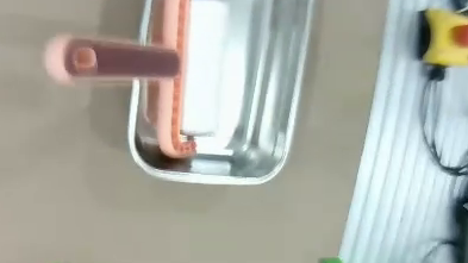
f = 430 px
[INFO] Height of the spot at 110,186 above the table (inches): 0
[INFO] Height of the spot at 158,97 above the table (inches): 2
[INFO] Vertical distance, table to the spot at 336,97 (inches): 0
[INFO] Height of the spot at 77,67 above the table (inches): 5
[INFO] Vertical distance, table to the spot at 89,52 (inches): 5
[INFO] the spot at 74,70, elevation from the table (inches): 5
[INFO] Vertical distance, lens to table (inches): 14
